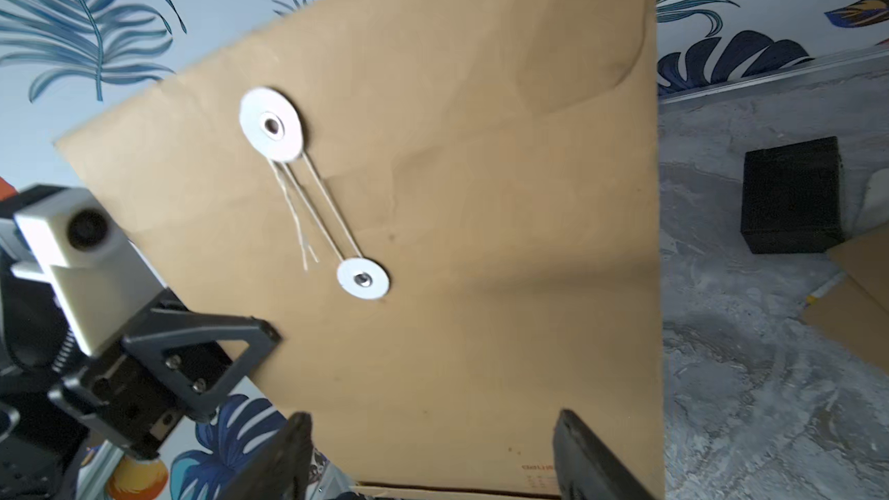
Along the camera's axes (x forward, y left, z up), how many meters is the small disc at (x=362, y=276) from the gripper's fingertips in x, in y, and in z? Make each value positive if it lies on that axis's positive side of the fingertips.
(0.061, 0.033, 0.033)

